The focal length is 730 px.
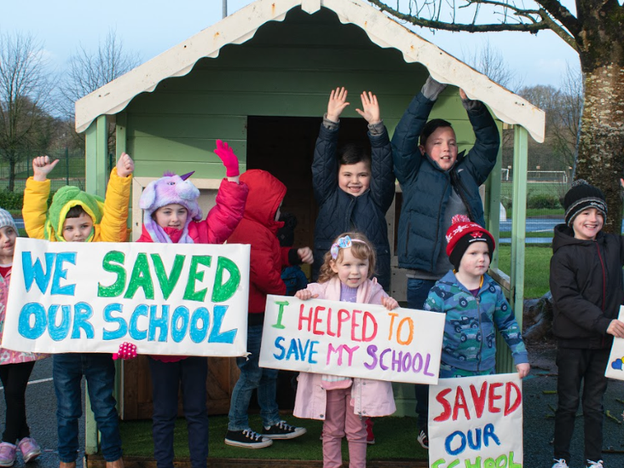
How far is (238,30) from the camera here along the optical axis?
4279 mm

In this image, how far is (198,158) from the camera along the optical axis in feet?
18.5

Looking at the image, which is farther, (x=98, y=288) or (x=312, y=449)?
(x=312, y=449)

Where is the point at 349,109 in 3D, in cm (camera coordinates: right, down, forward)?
(29, -97, 574)

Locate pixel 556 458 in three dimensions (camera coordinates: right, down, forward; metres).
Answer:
(1.53, 1.40, 4.63)

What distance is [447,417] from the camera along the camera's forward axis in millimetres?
4212

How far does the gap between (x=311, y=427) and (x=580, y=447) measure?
197 cm

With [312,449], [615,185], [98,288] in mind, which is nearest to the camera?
[98,288]

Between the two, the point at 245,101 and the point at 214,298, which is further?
the point at 245,101

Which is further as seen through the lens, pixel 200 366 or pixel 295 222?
pixel 295 222

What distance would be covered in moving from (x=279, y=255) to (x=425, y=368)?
1.20m

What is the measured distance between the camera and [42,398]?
6.49 metres

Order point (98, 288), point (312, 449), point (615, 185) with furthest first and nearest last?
point (615, 185) > point (312, 449) > point (98, 288)

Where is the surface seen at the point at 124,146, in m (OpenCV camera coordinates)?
(-1.42, -0.67, 5.55)

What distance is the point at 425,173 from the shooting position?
4.90 m

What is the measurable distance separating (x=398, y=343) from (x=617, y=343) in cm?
134

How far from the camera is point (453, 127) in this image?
568 cm

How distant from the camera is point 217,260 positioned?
13.5ft

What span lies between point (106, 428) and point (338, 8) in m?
2.82

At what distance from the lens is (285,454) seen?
188 inches

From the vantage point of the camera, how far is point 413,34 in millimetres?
4272

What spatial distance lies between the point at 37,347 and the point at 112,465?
0.91 metres

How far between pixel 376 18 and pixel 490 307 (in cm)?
180
